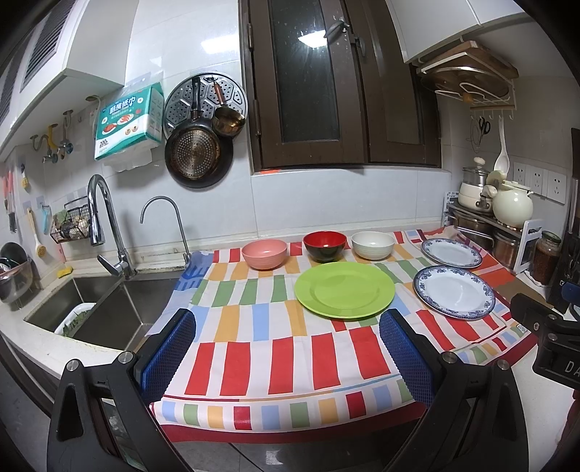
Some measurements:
Nearer to camera: the spot at pixel <332, 307>, or the spot at pixel <101, 285>?
Answer: The spot at pixel <332, 307>.
What's the front-to-back distance from the spot at pixel <180, 305> to the spot at pixel <426, 94>, relative to the camera? Use cm.
Answer: Depth difference is 12.5 cm.
hey which is further back, the spot at pixel <402, 355> or the spot at pixel <229, 240>
Answer: The spot at pixel <229, 240> is deeper.
depth of the spot at pixel <316, 241>
Use cm.
Answer: Estimated at 62.2 cm.
